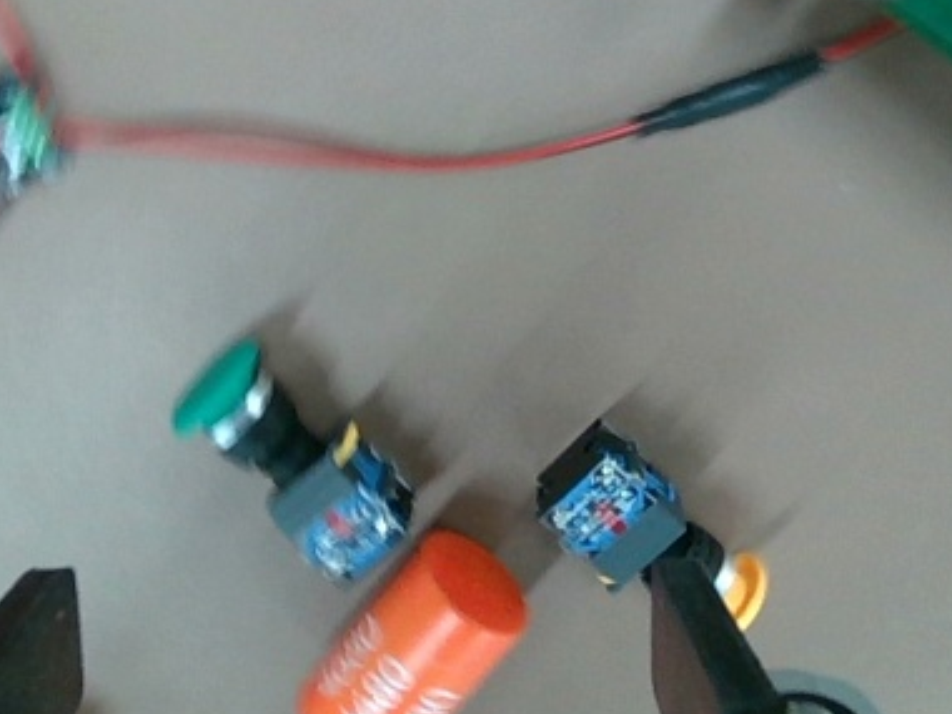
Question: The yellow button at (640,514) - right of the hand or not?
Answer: Yes

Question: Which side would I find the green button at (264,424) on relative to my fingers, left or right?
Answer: left

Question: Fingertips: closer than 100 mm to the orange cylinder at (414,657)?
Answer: No

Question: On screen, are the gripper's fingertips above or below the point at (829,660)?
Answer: Above

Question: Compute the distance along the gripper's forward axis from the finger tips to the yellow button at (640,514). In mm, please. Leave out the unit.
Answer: 150

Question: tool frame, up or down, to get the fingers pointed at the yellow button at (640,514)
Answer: down

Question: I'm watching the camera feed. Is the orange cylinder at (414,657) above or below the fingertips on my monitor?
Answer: Below

